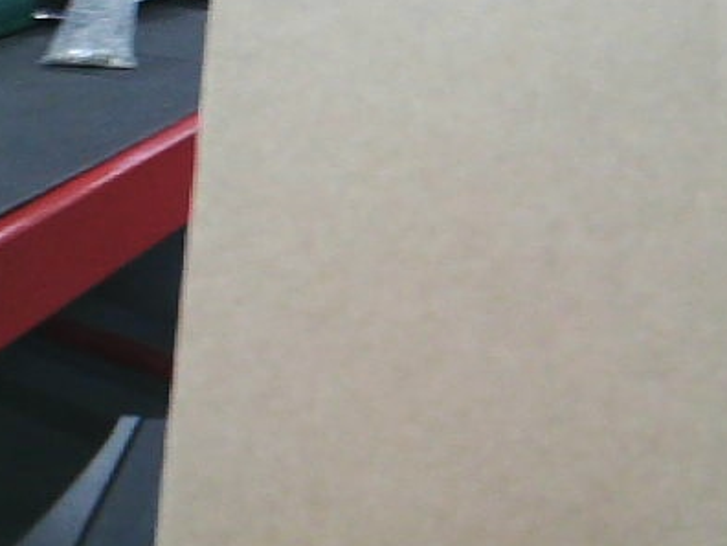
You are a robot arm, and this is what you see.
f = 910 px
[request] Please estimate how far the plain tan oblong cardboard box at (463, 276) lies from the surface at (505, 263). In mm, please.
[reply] 4 mm
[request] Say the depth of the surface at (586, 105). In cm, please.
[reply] 7.9 cm
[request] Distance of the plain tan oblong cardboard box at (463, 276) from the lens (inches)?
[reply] 3.1 in
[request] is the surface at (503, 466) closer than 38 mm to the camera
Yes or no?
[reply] No
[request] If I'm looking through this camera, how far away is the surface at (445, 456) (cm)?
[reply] 7.7 cm
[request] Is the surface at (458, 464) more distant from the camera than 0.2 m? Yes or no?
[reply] No
